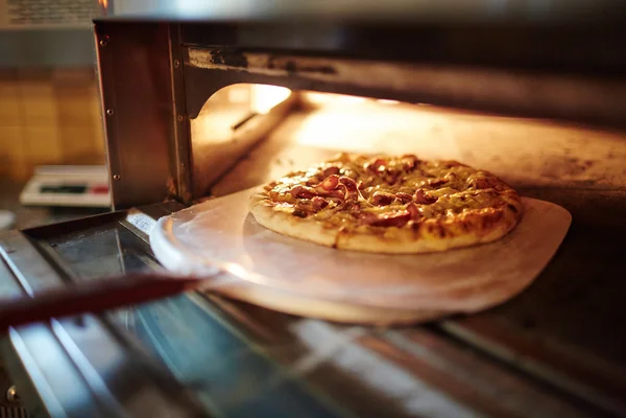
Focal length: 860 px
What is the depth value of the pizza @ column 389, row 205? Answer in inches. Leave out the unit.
40.4
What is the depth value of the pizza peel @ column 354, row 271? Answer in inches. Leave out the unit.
35.4
